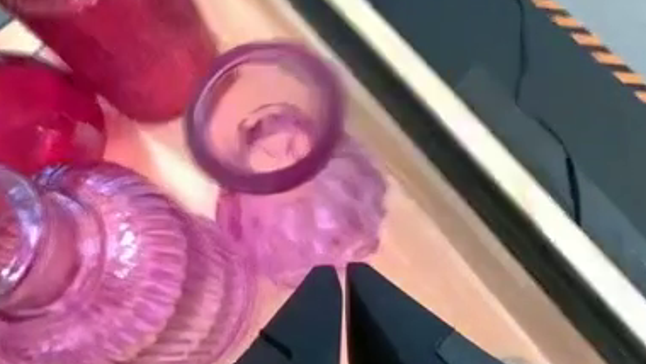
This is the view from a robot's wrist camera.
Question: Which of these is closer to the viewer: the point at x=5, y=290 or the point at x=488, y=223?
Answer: The point at x=5, y=290

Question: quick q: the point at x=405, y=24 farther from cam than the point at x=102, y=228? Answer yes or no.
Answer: Yes

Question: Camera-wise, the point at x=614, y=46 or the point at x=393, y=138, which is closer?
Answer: The point at x=393, y=138

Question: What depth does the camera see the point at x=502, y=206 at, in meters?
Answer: Around 0.369 m

